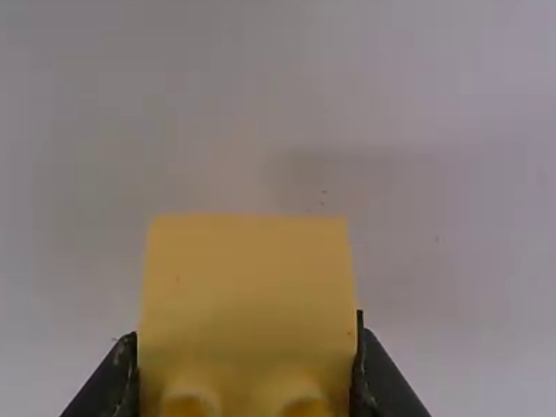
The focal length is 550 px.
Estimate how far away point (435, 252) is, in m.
0.128
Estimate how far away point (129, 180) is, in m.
0.117
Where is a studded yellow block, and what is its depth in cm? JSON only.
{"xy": [246, 328], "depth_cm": 7.9}
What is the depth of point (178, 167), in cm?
11.7
